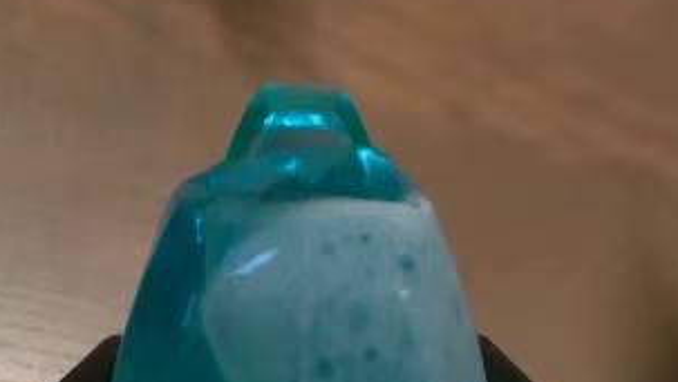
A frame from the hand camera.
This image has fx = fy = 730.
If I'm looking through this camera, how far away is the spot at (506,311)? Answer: Estimated at 43.1 centimeters.
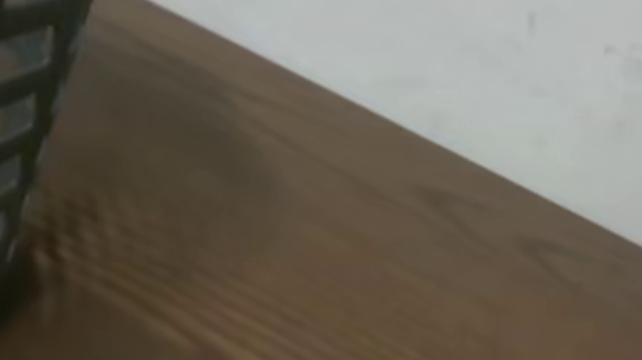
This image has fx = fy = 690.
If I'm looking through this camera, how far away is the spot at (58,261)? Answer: Estimated at 34.4 centimeters.
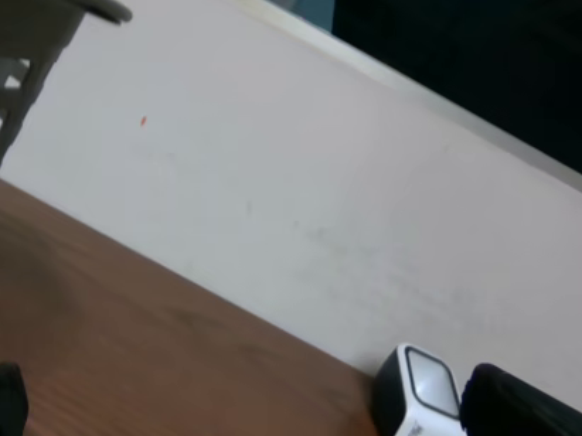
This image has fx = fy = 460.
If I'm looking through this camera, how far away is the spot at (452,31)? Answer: Estimated at 63.4 centimeters.
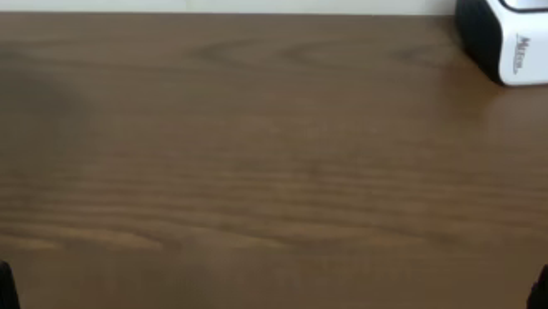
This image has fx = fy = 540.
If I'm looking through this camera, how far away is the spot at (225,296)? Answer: Estimated at 29.8 centimeters.
